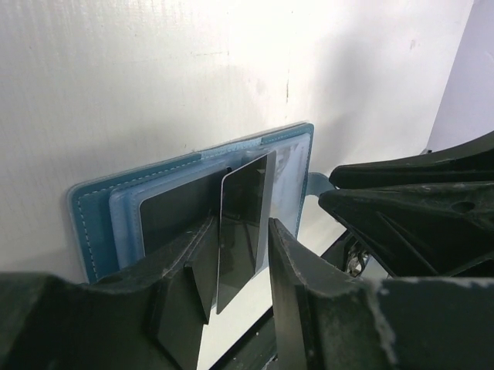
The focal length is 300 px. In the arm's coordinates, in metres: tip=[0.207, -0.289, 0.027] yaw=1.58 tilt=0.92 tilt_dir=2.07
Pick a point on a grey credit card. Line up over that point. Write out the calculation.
Grey credit card: pixel (247, 193)
Spot straight below the gripper: (227, 213)
Error right in the image ~ 0.017 m
Error up in the image ~ 0.004 m
Image right, in the arm's axes = (cos(yaw), sin(yaw)) = (cos(1.58), sin(1.58)) = (-0.009, 1.000)
Image up, in the arm's axes = (-sin(yaw), cos(yaw)) = (-1.000, -0.009)
Move = error right * image right + error up * image up = 0.017 * (-0.009, 1.000) + 0.004 * (-1.000, -0.009) = (-0.004, 0.017) m
New position = tip + move = (0.207, -0.289) + (-0.004, 0.017) = (0.203, -0.272) m
Distance to move = sqrt((-0.004)**2 + 0.017**2) = 0.017 m
Already lined up (within 0.02 m)? 0.017 < 0.02, so yes
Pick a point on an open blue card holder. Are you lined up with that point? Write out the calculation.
Open blue card holder: pixel (96, 223)
Spot straight below the gripper: (227, 213)
Error right in the image ~ -0.059 m
Error up in the image ~ 0.021 m (measured in the arm's xy plane; from this camera angle, the point appears below the landing spot)
Image right, in the arm's axes = (cos(yaw), sin(yaw)) = (cos(1.58), sin(1.58)) = (-0.009, 1.000)
Image up, in the arm's axes = (-sin(yaw), cos(yaw)) = (-1.000, -0.009)
Move = error right * image right + error up * image up = -0.059 * (-0.009, 1.000) + 0.021 * (-1.000, -0.009) = (-0.020, -0.059) m
New position = tip + move = (0.207, -0.289) + (-0.020, -0.059) = (0.187, -0.348) m
Distance to move = sqrt((-0.020)**2 + (-0.059)**2) = 0.062 m
Lined up (within 0.02 m)? 0.062 >= 0.02, so no
